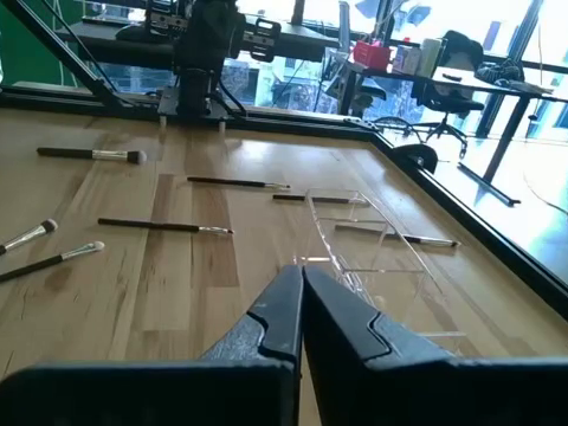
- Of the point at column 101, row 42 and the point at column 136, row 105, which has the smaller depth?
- The point at column 136, row 105
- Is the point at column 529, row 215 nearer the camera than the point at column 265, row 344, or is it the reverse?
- The point at column 265, row 344
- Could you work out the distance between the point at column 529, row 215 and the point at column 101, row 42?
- 303.4 cm
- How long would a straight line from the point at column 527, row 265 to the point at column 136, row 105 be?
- 64.2 cm
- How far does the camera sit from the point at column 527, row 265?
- 44.1 cm
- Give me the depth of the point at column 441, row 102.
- 347.9 cm
